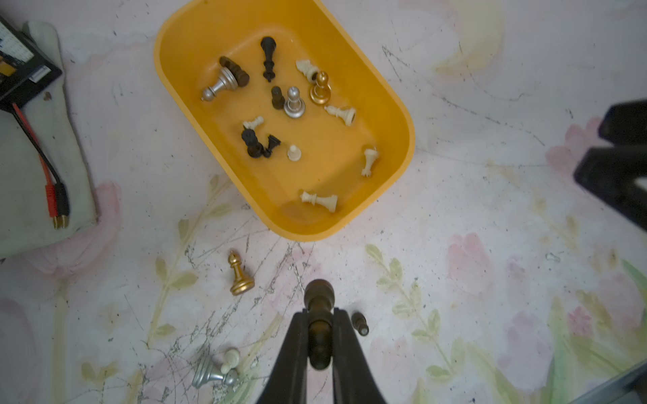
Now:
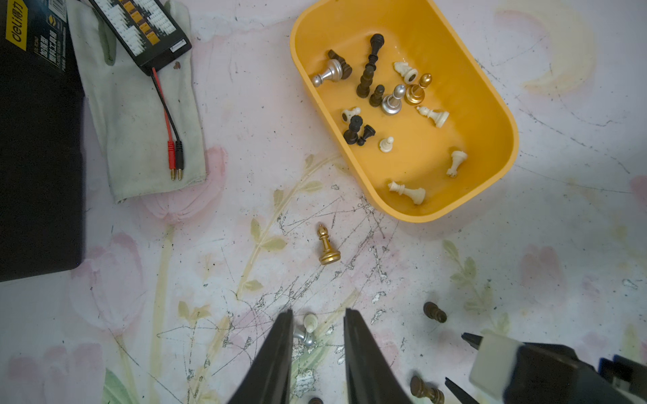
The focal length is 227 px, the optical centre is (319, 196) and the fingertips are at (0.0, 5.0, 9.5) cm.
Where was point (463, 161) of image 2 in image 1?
[376, 158]
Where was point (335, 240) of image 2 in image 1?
[251, 265]
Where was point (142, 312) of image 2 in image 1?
[40, 384]
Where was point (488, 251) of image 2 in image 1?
[413, 248]
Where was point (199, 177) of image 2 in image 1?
[86, 222]
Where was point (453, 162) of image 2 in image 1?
[366, 161]
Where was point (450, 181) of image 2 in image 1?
[365, 182]
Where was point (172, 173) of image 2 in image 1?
[54, 221]
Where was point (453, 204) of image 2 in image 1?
[357, 209]
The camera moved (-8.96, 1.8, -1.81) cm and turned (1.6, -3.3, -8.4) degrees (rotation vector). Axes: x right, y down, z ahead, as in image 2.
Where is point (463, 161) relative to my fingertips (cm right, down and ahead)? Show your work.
Same point in image 1: (376, 158)
Lens distortion: small
Corrected for the turn = (376, 158) rotated by (-1.6, 3.3, 8.4) degrees = (394, 174)
Shift in x = 394 − 463 = -69 px
Pixels from centre = 394 − 319 = 75 px
Depth = (focal length × move right − pixels from centre × move ahead) ÷ shift = (227 × (-8.96) − 75 × (-1.81)) ÷ (-69) = (-2033.92 − (-135.75)) ÷ (-69) = -1898.17 ÷ (-69) = 27.5 cm
Right of the camera ≈ 17.6 cm
Down from the camera ≈ -4.0 cm
From the fingertips = (right, down, depth) − fingertips = (17.6, -4.0, 27.5) − (0.0, 5.0, 9.5) = (17.6, -9.0, 18.0) cm
Is that point where the fingertips would close? no
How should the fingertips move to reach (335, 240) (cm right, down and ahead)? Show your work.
Same point in image 1: (251, 265)
Lens distortion: small
Corrected for the turn = (251, 265) rotated by (-1.6, 3.3, 8.4) degrees = (255, 261)
Shift in x = 255 − 335 = -80 px
Pixels from centre = 255 − 319 = -64 px
Depth = (focal length × move right − pixels from centre × move ahead) ÷ shift = (227 × (-8.96) − (-64) × (-1.81)) ÷ (-80) = (-2033.92 − 115.84) ÷ (-80) = -2149.76 ÷ (-80) = 26.9 cm
Right of the camera ≈ 2.0 cm
Down from the camera ≈ 4.9 cm
From the fingertips = (right, down, depth) − fingertips = (2.0, 4.9, 26.9) − (0.0, 5.0, 9.5) = (2.0, -0.1, 17.4) cm
Is that point where the fingertips would close? no
